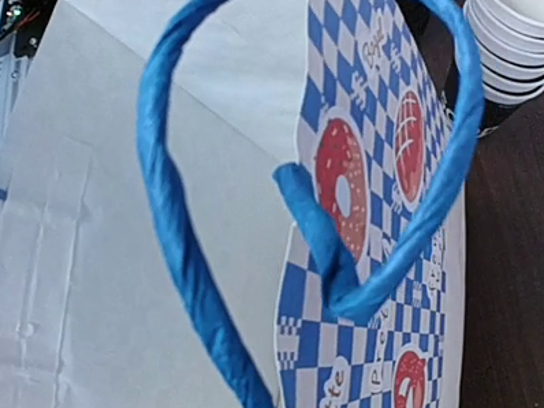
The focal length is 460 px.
**Question:** What's the depth to the spot at pixel (496, 247)?
A) 19.1 cm
B) 82.8 cm
C) 39.7 cm
**Answer:** C

**Question:** Nearer to camera: the spot at pixel (377, 145), or the spot at pixel (330, 173)?
A) the spot at pixel (377, 145)
B) the spot at pixel (330, 173)
**Answer:** B

**Question:** Which one is closer to the lens, the spot at pixel (473, 343) or the spot at pixel (377, 285), in this image?
A) the spot at pixel (473, 343)
B) the spot at pixel (377, 285)
**Answer:** B

**Question:** What is the depth value of the spot at pixel (539, 341)?
A) 36.8 cm
B) 229.7 cm
C) 67.8 cm
D) 124.8 cm
**Answer:** A

**Question:** what is distance of the spot at pixel (521, 284) to the camera
A) 22.3 cm
B) 38.5 cm
**Answer:** B

**Question:** If you measured straight from the spot at pixel (496, 247) to the spot at pixel (539, 341) with a ruler, what would you get?
A) 10.0 cm
B) 2.8 cm
C) 5.3 cm
D) 18.9 cm
**Answer:** A

